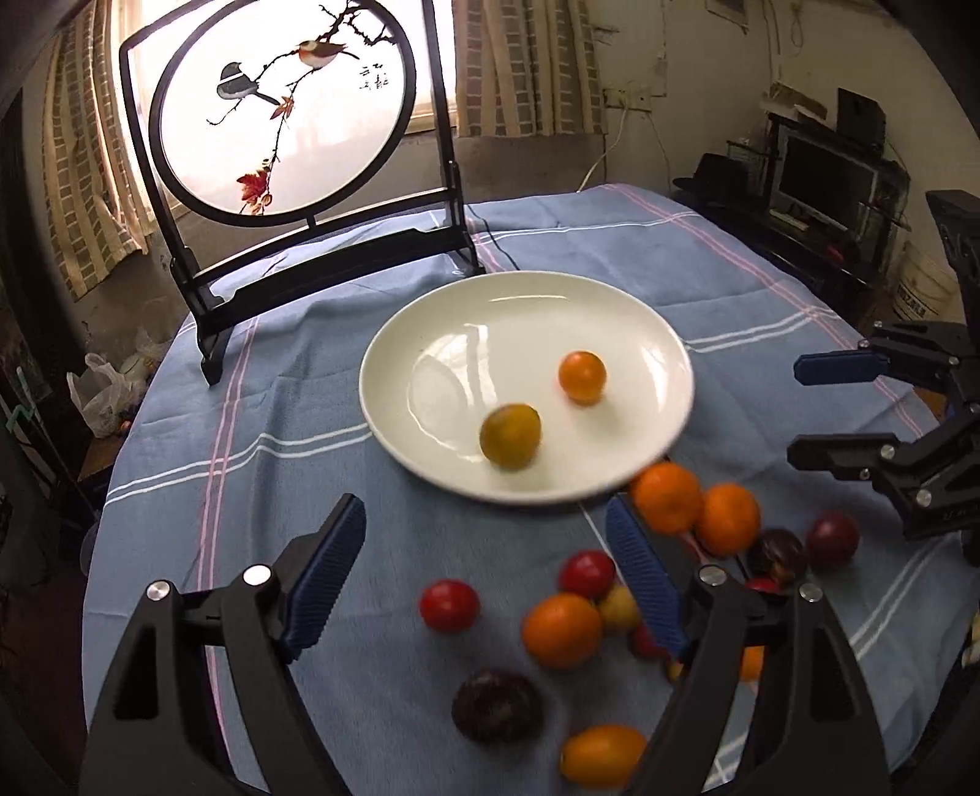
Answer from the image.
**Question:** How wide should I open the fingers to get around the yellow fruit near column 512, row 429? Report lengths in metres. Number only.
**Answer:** 0.037

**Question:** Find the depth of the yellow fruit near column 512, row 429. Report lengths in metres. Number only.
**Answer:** 0.222

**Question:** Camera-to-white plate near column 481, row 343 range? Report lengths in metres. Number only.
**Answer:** 0.333

